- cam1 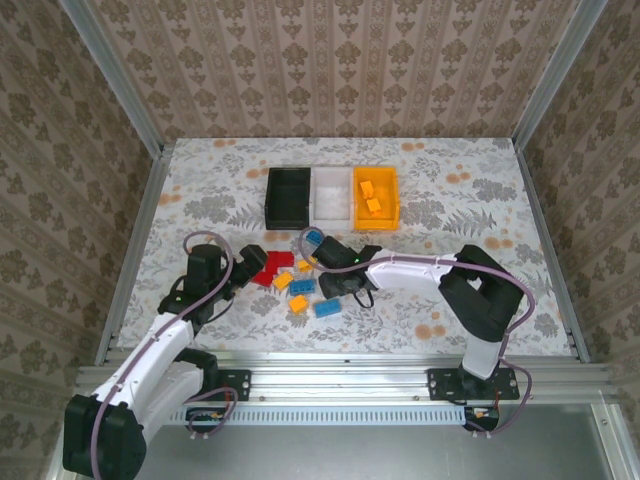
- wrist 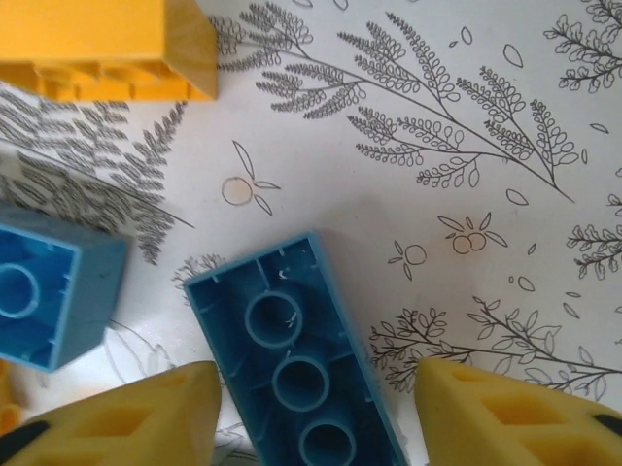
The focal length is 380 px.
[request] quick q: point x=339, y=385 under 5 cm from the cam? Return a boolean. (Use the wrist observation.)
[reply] False
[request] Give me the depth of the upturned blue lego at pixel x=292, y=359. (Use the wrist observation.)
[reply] Depth: 9.0 cm.
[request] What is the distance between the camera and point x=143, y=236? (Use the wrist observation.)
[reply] About 10.9 cm from the camera.
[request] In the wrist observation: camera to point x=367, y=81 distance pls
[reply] Looks like 10.1 cm.
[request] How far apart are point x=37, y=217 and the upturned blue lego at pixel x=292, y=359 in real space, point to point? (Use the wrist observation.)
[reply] 8.1 cm
